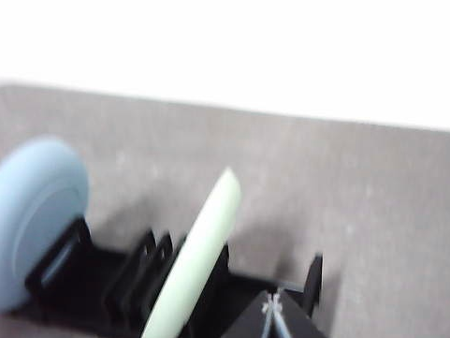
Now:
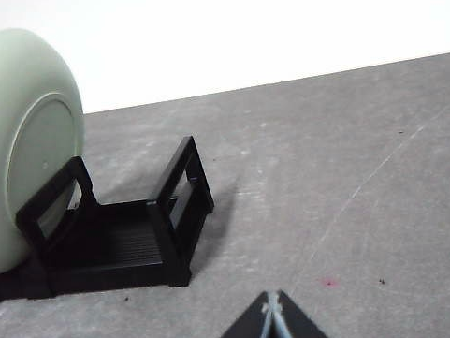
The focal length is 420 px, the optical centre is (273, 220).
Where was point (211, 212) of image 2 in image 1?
[319, 302]
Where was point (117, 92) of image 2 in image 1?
[233, 95]
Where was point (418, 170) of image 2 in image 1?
out of view
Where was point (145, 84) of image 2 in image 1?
[261, 95]
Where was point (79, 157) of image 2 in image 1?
[227, 244]
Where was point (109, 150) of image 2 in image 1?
hidden
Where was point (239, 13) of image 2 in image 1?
[371, 57]
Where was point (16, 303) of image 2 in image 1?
out of view
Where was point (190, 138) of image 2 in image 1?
[321, 255]
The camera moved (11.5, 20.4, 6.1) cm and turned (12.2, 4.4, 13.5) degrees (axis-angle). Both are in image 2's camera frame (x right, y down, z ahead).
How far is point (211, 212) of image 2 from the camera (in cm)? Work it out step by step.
Match in image 1: (319, 302)
Lens distortion: small
With the camera's turn undone = (319, 302) rotated by (-12.2, -4.4, -13.5) degrees = (318, 388)
Disparity in y = 388 - 212 = 176 px
Pixels from centre = 388 - 220 = 168 px
Depth = (focal length × move down - pixels from centre × move ahead) / disparity = (420 × 20.4 - 168 × 6.1) / 176 = (8568 - 1024.8) / 176 = 7543.2 / 176 = 42.9 cm
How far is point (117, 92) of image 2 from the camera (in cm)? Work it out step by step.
Match in image 1: (233, 95)
Lens distortion: small
With the camera's turn undone = (233, 95) rotated by (-12.2, -4.4, -13.5) degrees = (185, 202)
Disparity in y = 202 - 92 = 110 px
Pixels from centre = 202 - 220 = -18 px
Depth = (focal length × move down - pixels from centre × move ahead) / disparity = (420 × 20.4 - (-18) × 6.1) / 110 = (8568 - (-109.8)) / 110 = 8677.8 / 110 = 78.9 cm
